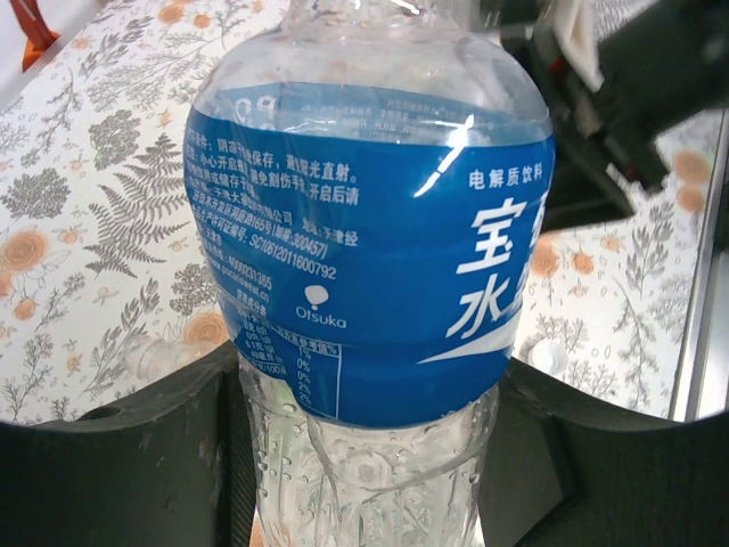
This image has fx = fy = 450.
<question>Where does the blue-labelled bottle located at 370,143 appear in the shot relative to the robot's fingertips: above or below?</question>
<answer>Above.</answer>
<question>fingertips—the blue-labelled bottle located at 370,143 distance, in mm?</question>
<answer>100</answer>
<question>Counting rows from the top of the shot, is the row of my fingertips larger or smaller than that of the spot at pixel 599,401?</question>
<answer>Smaller.</answer>
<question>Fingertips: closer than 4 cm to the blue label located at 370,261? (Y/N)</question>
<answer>N.</answer>
